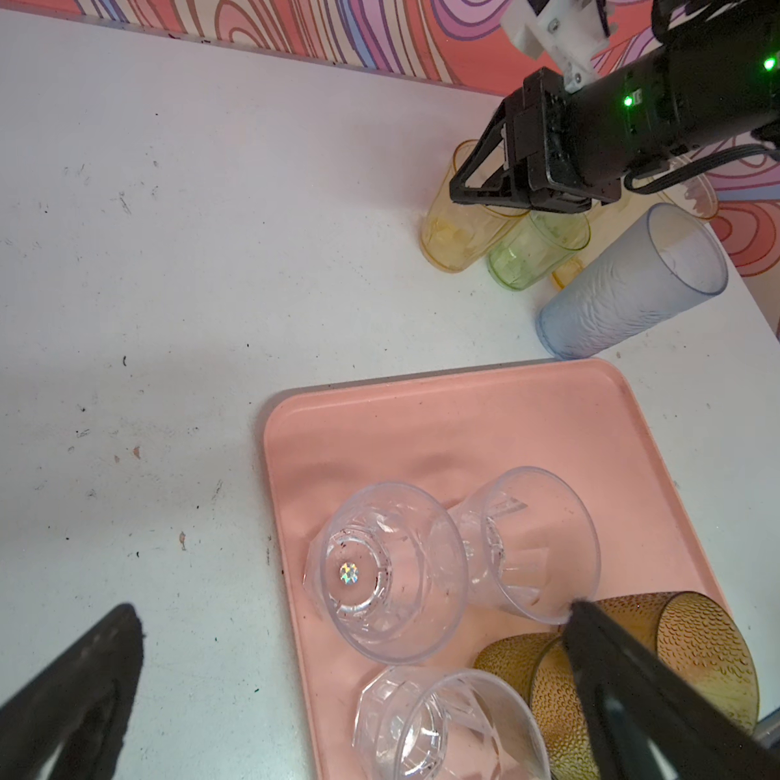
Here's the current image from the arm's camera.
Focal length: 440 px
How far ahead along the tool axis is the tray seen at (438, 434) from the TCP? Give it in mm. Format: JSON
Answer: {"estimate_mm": 248}
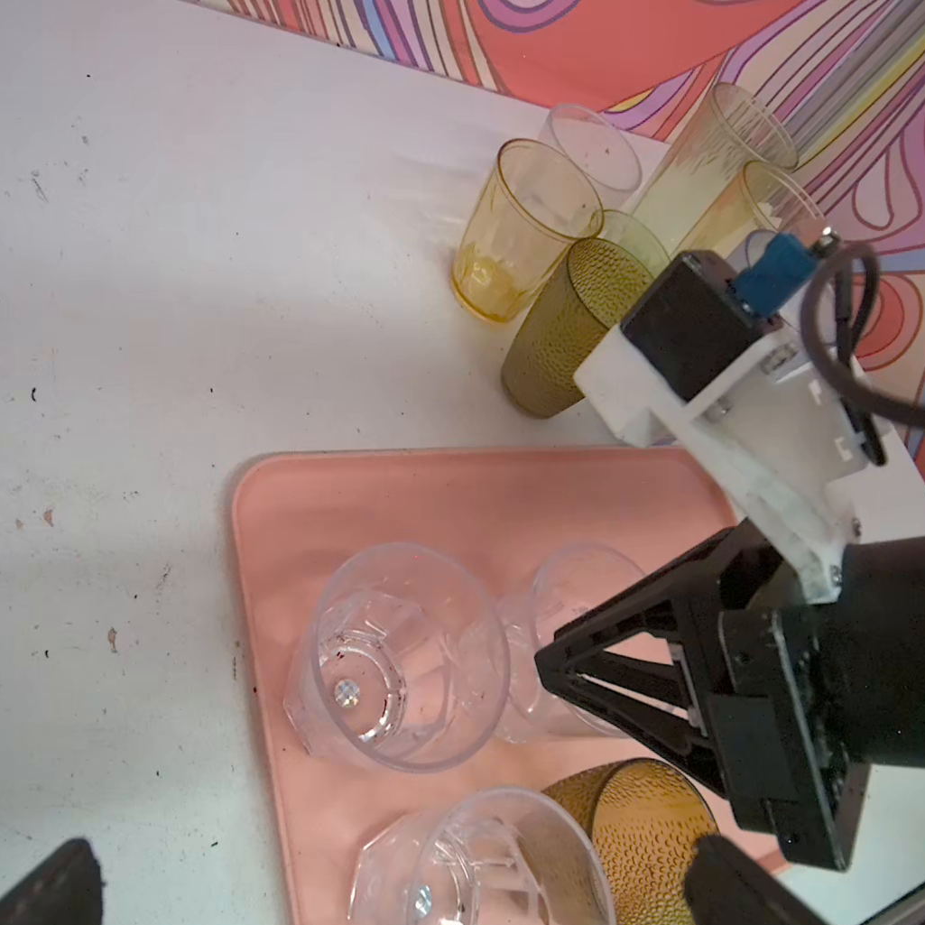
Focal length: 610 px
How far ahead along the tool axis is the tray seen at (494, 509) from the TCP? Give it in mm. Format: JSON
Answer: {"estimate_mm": 291}
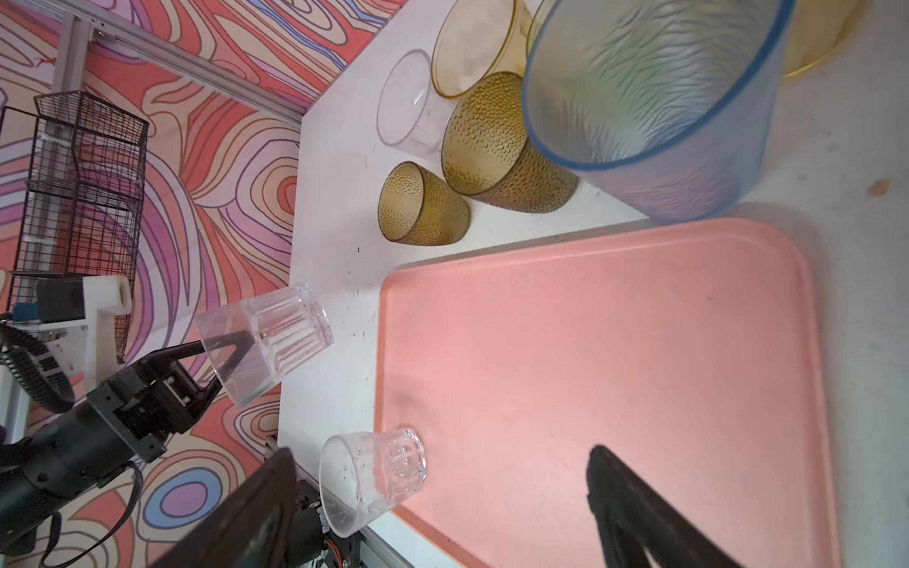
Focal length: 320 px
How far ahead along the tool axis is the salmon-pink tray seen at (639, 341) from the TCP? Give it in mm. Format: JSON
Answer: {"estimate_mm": 120}
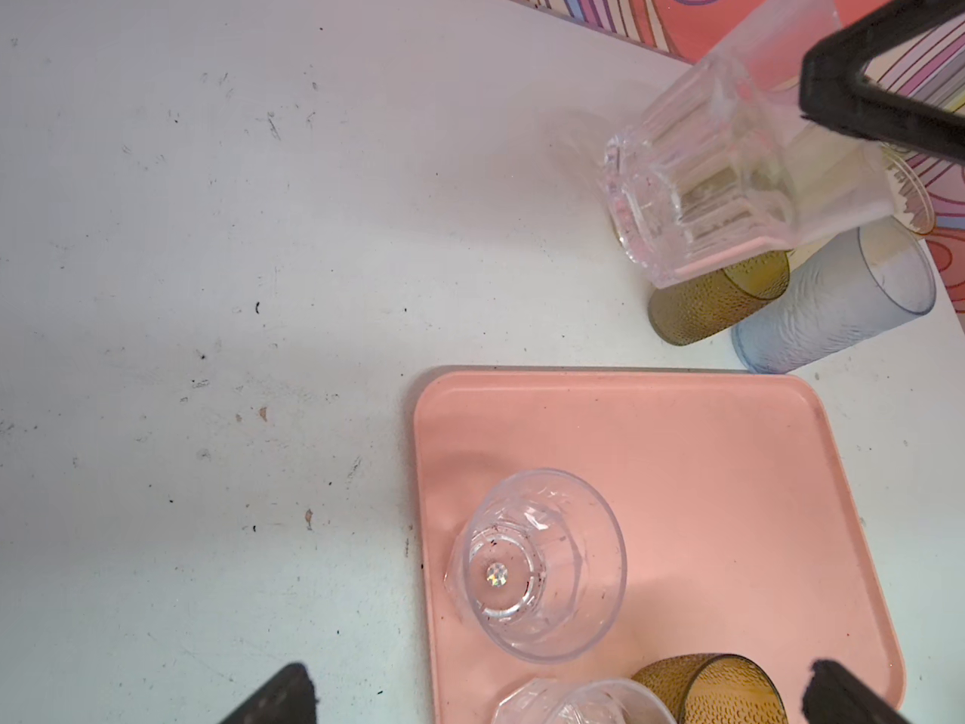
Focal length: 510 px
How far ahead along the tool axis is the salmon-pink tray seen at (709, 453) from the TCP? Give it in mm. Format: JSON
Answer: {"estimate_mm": 292}
